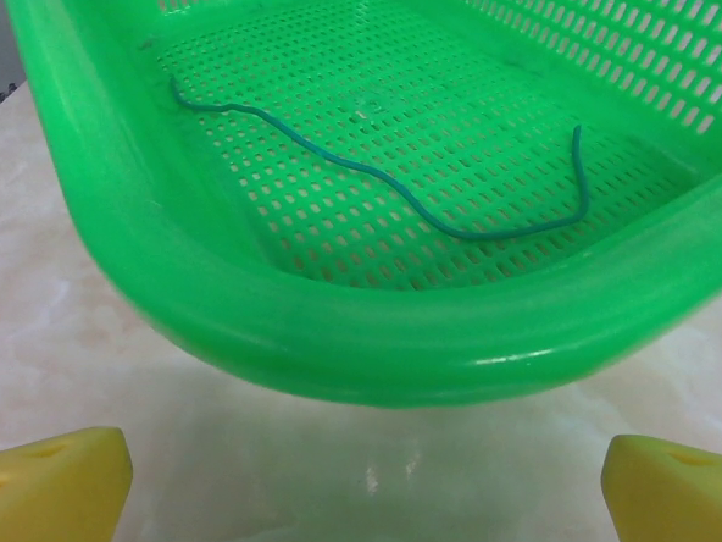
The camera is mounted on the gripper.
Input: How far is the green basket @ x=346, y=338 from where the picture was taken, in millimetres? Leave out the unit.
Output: 63
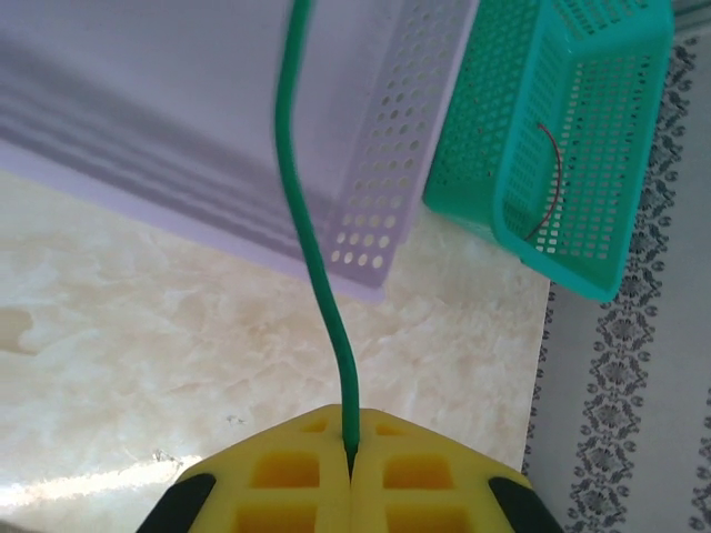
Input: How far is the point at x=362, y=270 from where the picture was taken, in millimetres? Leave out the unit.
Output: 304
